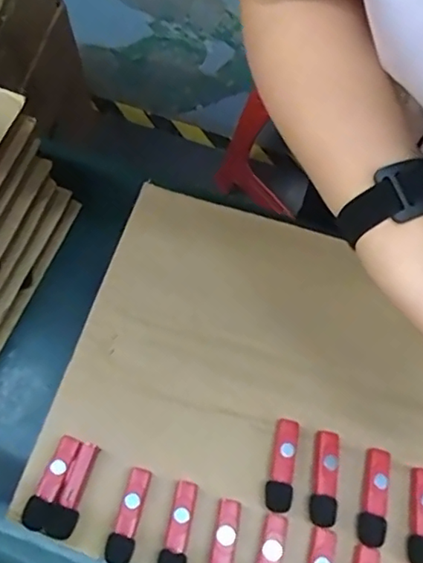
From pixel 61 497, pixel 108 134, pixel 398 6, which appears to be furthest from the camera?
pixel 108 134

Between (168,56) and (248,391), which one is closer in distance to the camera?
(248,391)

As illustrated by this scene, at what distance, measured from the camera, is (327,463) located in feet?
1.418

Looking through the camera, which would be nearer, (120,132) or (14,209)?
(14,209)

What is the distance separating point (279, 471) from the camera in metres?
0.428

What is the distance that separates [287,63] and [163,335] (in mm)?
237

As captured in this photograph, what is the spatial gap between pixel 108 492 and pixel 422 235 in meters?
0.286

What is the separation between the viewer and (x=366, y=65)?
0.340 m

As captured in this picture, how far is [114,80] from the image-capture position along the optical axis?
1437 mm

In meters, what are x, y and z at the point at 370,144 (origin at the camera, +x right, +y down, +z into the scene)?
(0.093, -0.081, 0.335)

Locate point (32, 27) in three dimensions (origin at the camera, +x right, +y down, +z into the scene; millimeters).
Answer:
(-278, -396, 848)

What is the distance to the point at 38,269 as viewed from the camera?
1.797 feet

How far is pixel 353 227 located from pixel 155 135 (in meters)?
1.152

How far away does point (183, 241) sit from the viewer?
0.499 meters

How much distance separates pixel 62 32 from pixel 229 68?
0.580 metres

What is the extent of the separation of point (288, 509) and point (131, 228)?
0.256 m

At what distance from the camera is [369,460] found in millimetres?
443

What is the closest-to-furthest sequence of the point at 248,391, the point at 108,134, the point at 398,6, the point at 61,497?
the point at 398,6 → the point at 61,497 → the point at 248,391 → the point at 108,134

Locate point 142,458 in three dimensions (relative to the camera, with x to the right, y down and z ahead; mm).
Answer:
(-53, 134, 441)

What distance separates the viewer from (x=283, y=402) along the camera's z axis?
45.9 cm

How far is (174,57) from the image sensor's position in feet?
4.929

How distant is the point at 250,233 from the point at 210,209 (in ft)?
0.141
